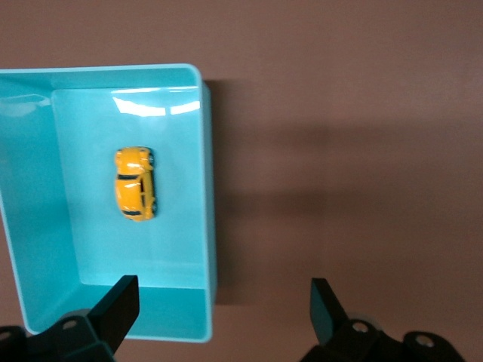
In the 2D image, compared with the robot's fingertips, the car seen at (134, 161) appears higher.
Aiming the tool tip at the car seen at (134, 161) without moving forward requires 13.7 centimeters to the left and 7.2 centimeters up.
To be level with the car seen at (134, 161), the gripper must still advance 23.5 centimeters.
